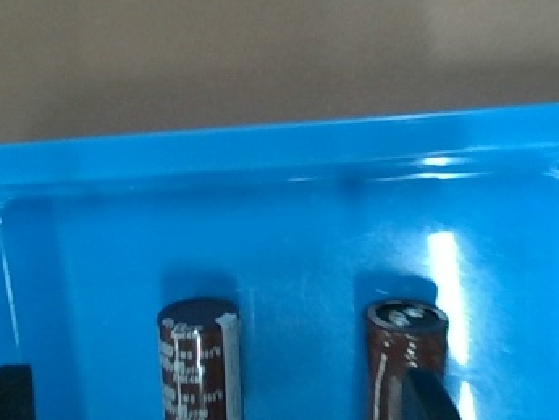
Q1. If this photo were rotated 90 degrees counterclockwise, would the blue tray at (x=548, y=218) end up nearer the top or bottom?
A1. top

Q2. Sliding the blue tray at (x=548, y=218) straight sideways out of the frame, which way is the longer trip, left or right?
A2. left

